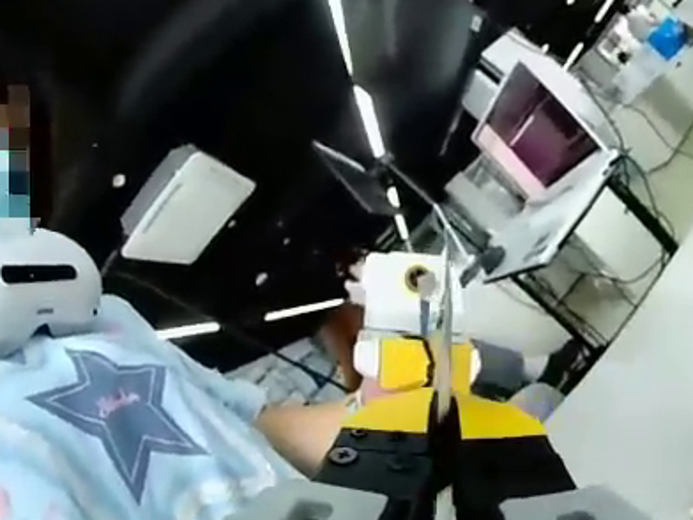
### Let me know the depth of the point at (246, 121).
I'd estimate 2.530 m.

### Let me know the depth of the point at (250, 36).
I'd estimate 1.976 m.

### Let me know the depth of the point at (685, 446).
I'd estimate 0.154 m.

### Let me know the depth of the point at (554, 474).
I'd estimate 0.059 m.

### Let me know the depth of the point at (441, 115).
I'd estimate 0.801 m.

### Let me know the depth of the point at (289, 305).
I'd estimate 4.606 m.

